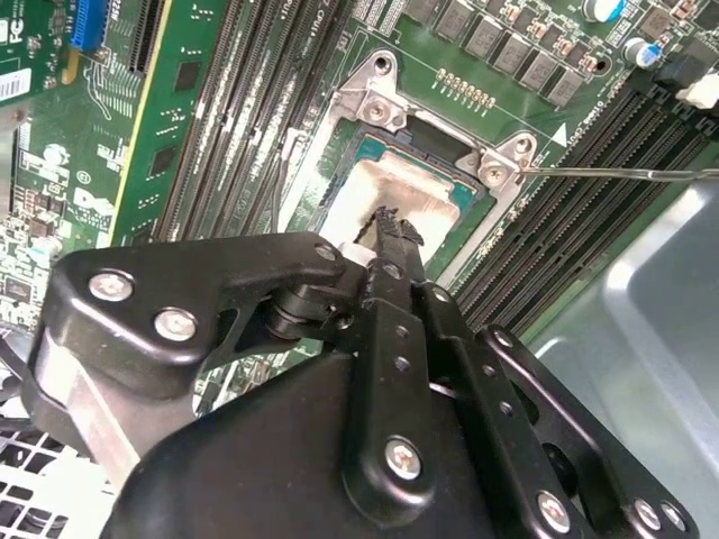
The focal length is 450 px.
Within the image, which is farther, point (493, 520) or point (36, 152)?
point (36, 152)

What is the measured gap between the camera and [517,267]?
179 mm

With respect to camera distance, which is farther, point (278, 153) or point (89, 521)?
point (89, 521)

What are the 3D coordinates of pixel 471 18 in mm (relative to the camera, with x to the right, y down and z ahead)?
(34, -74, 132)

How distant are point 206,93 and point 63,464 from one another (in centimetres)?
22.0

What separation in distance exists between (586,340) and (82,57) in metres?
0.210

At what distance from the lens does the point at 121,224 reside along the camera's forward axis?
14.4 centimetres

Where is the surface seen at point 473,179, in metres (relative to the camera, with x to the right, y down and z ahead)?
(0.042, -0.032, 0.160)

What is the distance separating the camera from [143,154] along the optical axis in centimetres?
13.2

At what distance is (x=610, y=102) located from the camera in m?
0.146

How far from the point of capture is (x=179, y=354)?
6.5cm

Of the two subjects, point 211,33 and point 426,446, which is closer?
point 426,446

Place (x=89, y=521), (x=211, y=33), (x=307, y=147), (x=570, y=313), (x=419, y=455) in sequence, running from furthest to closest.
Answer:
(x=89, y=521) > (x=570, y=313) > (x=307, y=147) > (x=211, y=33) > (x=419, y=455)

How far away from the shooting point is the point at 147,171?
140mm

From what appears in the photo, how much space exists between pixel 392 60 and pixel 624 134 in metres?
0.083

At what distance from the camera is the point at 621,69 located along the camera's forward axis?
5.52 inches

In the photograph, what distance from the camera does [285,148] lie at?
0.158 meters

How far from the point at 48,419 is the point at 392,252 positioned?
9.3 centimetres

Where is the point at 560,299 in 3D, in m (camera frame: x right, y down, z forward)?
(0.087, 0.014, 0.190)

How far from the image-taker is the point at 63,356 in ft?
0.218

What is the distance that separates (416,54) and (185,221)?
0.104 m

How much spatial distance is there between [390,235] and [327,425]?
87 millimetres

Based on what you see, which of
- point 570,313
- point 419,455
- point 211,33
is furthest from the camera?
point 570,313
